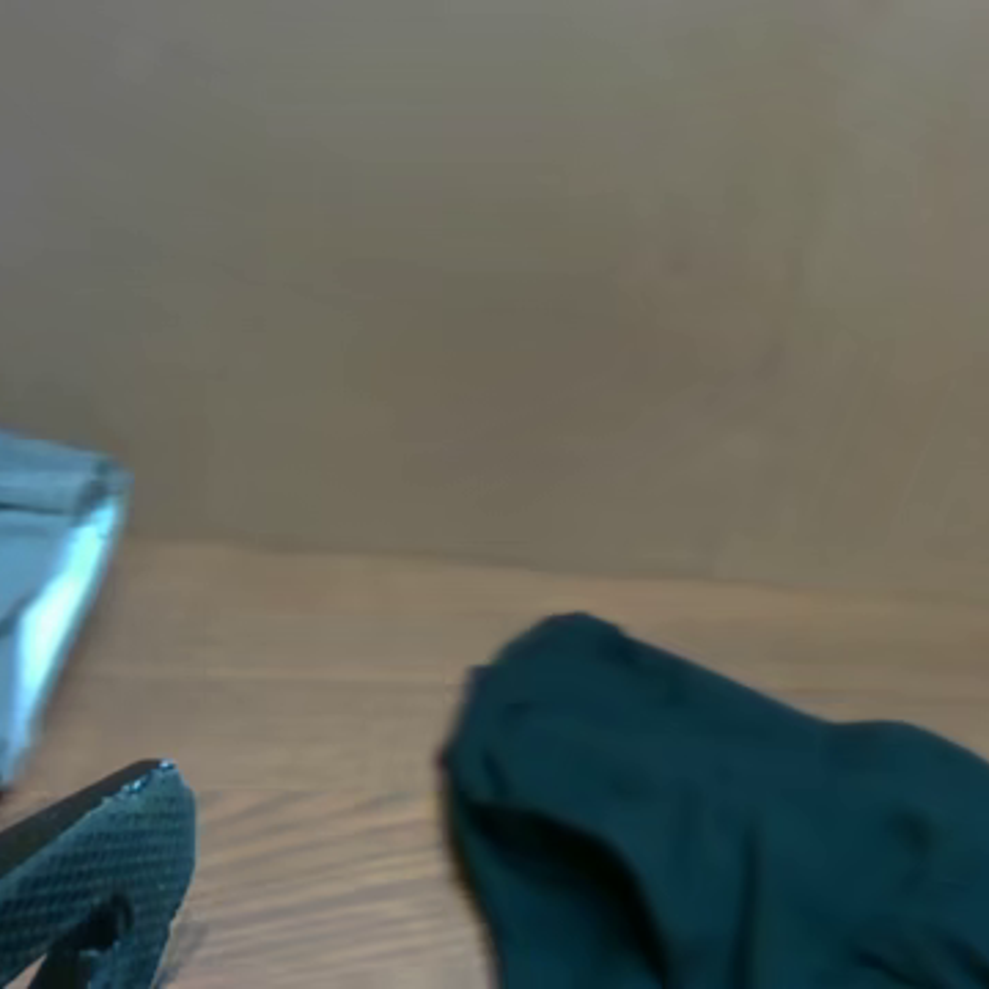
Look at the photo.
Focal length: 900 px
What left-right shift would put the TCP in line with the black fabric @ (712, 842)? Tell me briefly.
Approximately 1.5 in right.
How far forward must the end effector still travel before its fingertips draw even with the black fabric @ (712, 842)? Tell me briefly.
Looks like 8.3 in.
